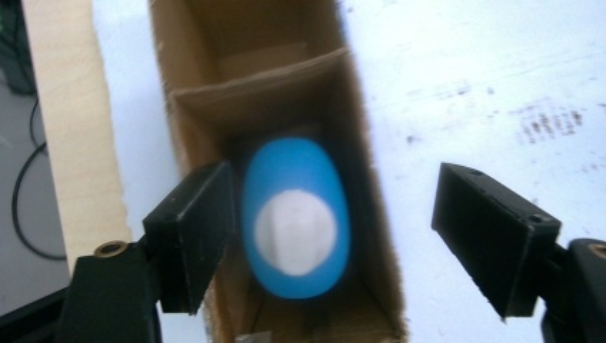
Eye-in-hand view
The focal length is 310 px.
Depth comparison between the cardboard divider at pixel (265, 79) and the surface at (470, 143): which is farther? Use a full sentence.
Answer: For the cardboard divider at pixel (265, 79) versus the surface at (470, 143), the deeper object is the surface at (470, 143).
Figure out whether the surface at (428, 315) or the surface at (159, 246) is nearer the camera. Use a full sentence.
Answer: Measured from the camera, the closer of the surface at (159, 246) and the surface at (428, 315) is the surface at (159, 246).
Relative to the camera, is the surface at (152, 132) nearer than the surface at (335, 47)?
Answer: no
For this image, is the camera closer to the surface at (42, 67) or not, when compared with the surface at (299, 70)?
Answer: no
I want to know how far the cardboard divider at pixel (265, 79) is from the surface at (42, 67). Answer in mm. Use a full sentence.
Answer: The surface at (42, 67) lies at a distance from the cardboard divider at pixel (265, 79) of about 347 mm.
